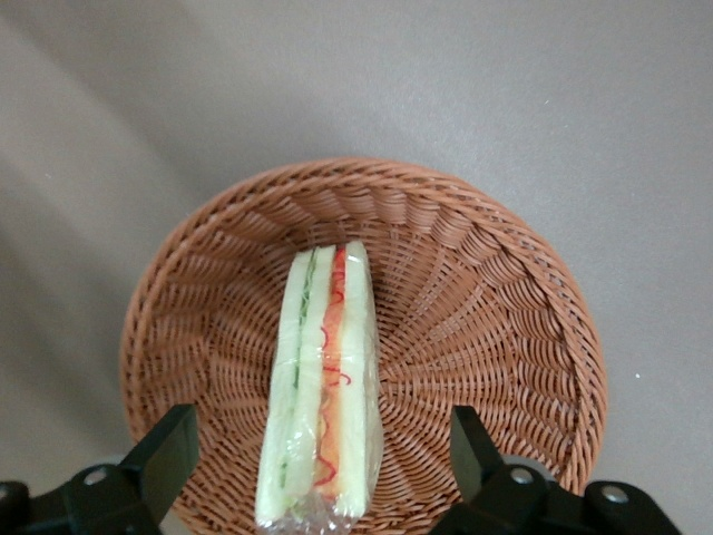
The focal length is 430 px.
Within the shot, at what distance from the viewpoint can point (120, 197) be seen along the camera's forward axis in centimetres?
30.0

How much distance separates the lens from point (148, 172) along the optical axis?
0.967 feet

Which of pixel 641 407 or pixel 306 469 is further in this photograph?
pixel 641 407

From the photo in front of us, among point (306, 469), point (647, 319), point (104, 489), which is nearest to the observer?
point (104, 489)

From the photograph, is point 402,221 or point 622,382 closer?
point 402,221

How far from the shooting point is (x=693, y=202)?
0.268 m

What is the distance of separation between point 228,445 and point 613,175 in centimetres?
31.9

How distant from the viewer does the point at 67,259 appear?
1.029 feet

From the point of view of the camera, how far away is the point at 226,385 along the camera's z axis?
30.9 cm

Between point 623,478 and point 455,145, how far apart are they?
26.7 centimetres

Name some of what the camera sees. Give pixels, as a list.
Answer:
- glossy film-wrapped sandwich (323, 391)

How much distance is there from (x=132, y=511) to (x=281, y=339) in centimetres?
14.7

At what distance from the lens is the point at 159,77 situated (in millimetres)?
281

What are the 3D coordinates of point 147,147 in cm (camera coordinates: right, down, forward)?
(-14.4, -8.5, 29.1)

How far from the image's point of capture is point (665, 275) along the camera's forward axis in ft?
0.915

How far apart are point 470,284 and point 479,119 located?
0.341ft

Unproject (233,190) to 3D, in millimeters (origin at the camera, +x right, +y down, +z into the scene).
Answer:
(-70, -46, 241)

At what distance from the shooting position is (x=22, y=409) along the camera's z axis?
1.130ft
